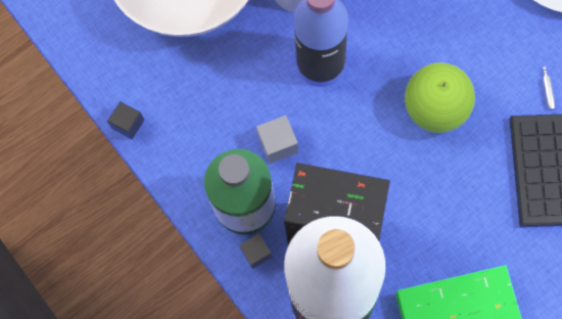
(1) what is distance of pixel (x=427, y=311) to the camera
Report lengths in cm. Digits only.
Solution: 100.4
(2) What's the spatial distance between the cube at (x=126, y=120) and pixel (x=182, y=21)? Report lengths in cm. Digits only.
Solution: 14.5
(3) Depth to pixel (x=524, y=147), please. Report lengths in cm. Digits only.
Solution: 106.4
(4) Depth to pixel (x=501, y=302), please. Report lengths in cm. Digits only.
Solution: 100.3
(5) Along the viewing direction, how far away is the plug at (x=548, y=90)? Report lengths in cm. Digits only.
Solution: 109.1
